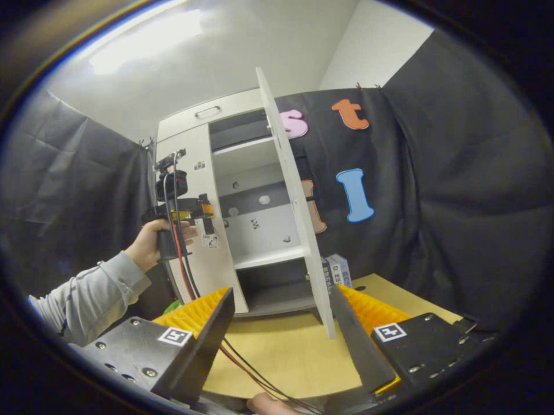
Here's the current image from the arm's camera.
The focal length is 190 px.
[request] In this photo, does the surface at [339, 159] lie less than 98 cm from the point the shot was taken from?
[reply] Yes
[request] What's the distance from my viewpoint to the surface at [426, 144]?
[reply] 56.3 cm
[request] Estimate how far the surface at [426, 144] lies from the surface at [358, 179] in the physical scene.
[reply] 38.5 cm
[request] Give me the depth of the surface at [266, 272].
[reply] 69.4 cm
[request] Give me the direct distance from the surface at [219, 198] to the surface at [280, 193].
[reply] 25.3 cm
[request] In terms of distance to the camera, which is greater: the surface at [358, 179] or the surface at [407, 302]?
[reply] The surface at [358, 179]
